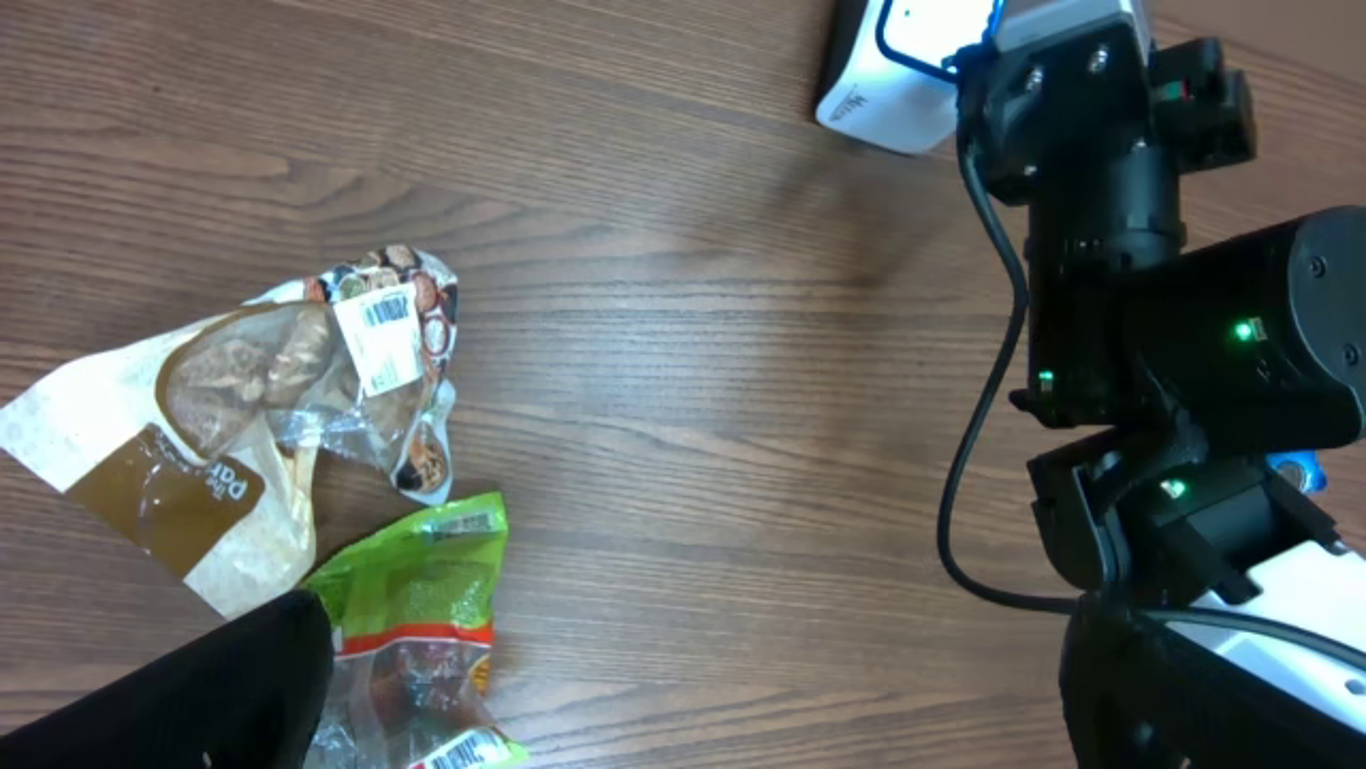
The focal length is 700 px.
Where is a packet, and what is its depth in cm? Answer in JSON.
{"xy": [173, 428], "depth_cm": 33.5}
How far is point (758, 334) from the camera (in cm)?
45.9
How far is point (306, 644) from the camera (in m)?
0.09
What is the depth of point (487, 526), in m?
0.40
